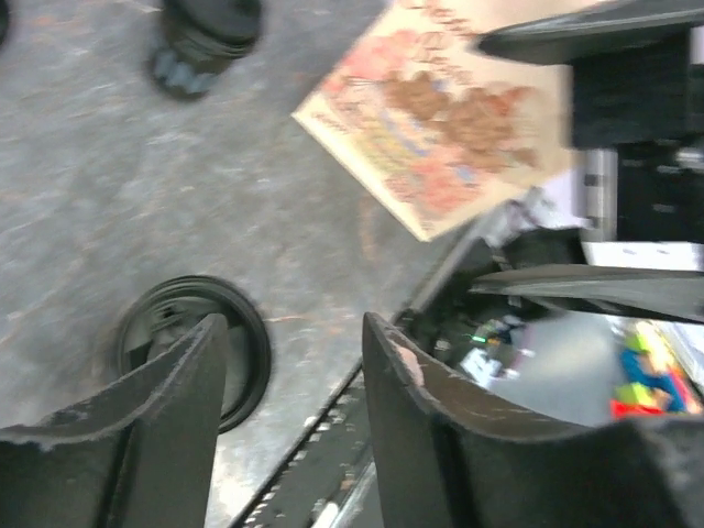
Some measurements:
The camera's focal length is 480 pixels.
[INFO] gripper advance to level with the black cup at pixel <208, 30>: 0.28 m.
